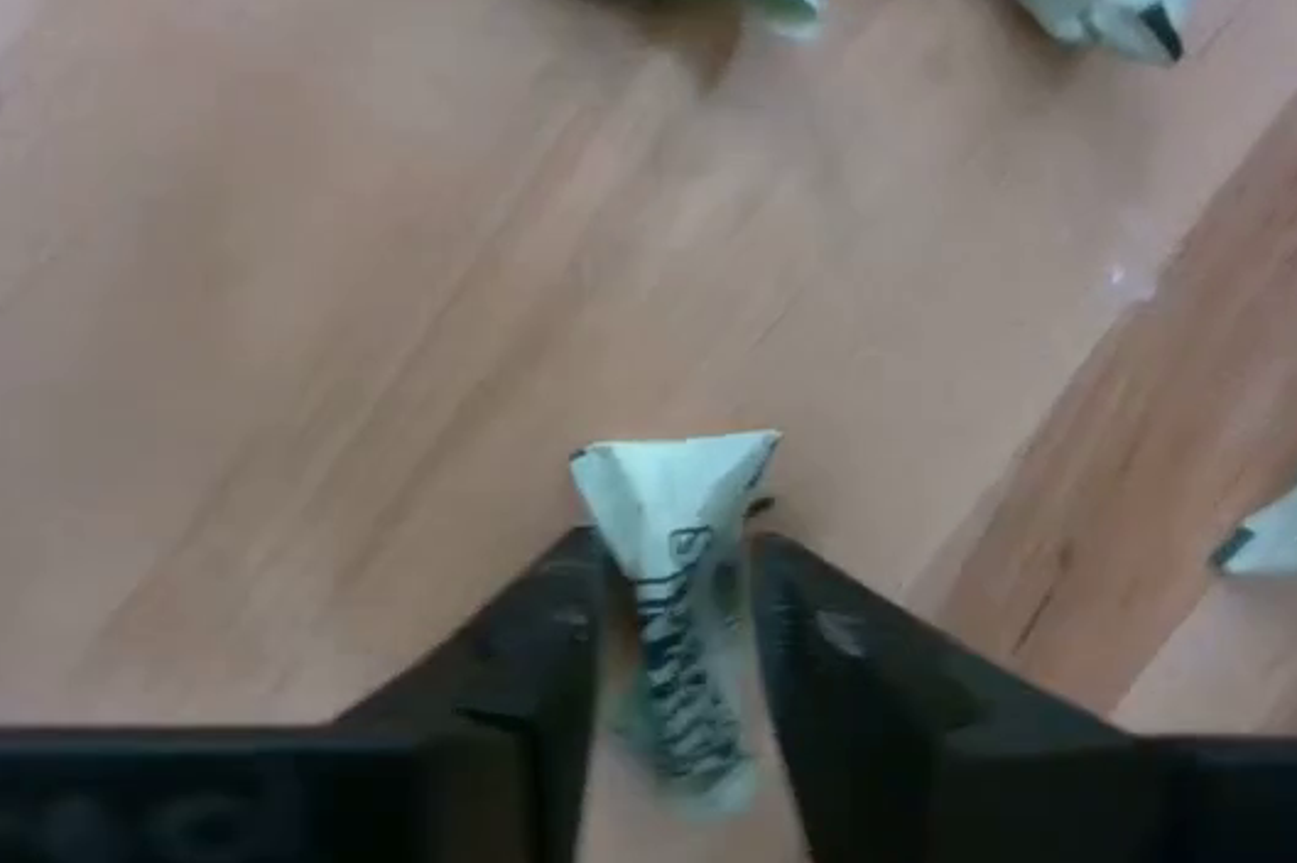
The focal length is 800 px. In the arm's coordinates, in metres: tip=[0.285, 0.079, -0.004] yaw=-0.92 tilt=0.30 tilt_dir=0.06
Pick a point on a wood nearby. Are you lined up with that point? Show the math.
Wood nearby: at (1160, 454)
Spot straight below the gripper: (687, 575)
Offset right in the picture: about 0.074 m
Offset up in the picture: about 0.015 m
Picture right, in the arm's axes = (cos(yaw), sin(yaw)) = (cos(-0.92), sin(-0.92)) = (0.606, -0.796)
Picture up, in the arm's axes = (-sin(yaw), cos(yaw)) = (0.796, 0.606)
Move = offset right * picture right + offset up * picture up = 0.074 * (0.606, -0.796) + 0.015 * (0.796, 0.606) = (0.057, -0.050) m
Goal = tip + move = (0.285, 0.079) + (0.057, -0.050) = (0.342, 0.029) m
Length of the move = sqrt(0.057^2 + (-0.050)^2) = 0.076 m
Lined up (within 0.02 m)? 0.076 >= 0.02, so no
